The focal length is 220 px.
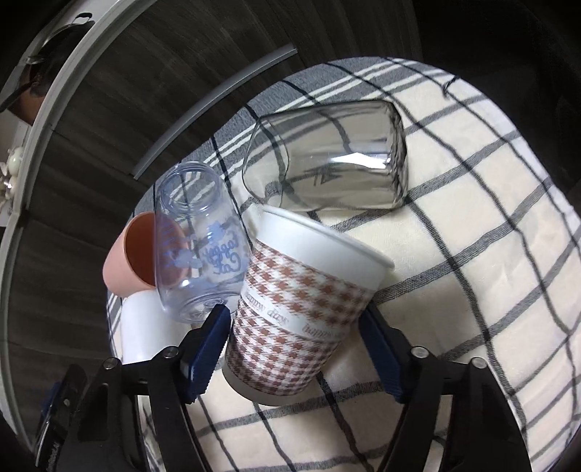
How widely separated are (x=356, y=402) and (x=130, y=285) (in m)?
0.20

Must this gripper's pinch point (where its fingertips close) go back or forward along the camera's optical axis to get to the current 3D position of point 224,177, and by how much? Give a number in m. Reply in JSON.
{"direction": "forward", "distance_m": 0.092}

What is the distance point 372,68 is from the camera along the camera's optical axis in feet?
0.62

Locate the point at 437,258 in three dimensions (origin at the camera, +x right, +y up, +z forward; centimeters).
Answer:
(9.0, -0.6, 12.1)

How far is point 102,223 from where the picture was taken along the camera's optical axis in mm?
598

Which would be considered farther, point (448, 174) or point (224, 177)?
point (224, 177)

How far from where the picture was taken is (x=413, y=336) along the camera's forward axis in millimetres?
115

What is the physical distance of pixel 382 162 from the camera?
0.333 ft

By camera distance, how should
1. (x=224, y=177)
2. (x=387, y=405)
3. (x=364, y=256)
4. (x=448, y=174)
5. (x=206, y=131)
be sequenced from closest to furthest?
(x=364, y=256)
(x=387, y=405)
(x=448, y=174)
(x=224, y=177)
(x=206, y=131)

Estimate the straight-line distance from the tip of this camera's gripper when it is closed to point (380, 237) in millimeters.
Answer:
73

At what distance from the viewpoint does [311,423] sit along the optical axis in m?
0.12

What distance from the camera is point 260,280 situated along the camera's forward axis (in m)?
0.09

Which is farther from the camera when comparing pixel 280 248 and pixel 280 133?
pixel 280 133

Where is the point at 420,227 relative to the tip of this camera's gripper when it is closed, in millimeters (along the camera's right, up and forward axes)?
(82, 51, 1)

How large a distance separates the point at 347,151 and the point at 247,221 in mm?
106

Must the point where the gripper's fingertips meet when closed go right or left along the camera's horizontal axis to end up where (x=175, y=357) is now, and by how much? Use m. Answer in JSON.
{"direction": "left", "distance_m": 0.047}

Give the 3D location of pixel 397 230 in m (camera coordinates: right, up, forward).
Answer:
(0.068, 0.013, 0.137)

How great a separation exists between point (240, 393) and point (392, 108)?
180mm

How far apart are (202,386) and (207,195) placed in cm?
17.4

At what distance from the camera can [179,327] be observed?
15.0cm

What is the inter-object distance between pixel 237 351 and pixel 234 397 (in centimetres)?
8.9

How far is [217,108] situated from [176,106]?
11.4 cm

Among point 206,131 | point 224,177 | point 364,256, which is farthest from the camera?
point 206,131

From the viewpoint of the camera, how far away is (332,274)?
3.23 inches

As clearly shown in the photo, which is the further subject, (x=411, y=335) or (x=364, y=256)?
(x=411, y=335)

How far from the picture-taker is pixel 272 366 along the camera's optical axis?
0.09 meters

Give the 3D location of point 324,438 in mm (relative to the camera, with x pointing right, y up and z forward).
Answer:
(21, -130, 112)
